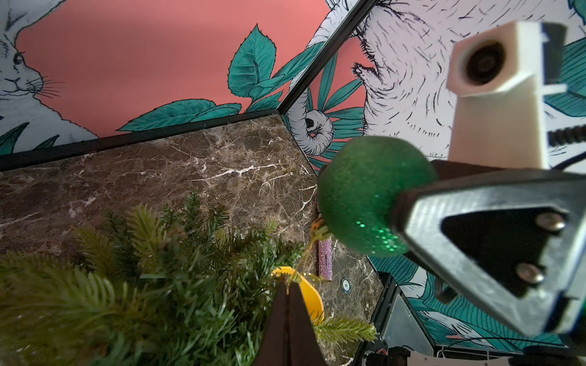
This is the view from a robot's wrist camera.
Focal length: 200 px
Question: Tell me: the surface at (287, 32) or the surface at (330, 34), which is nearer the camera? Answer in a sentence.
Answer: The surface at (287, 32) is the nearer one.

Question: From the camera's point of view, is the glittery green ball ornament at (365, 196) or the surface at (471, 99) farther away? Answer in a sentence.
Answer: It would be the surface at (471, 99).

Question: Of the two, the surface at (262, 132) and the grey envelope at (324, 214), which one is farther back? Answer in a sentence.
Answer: There isn't a grey envelope in this view.

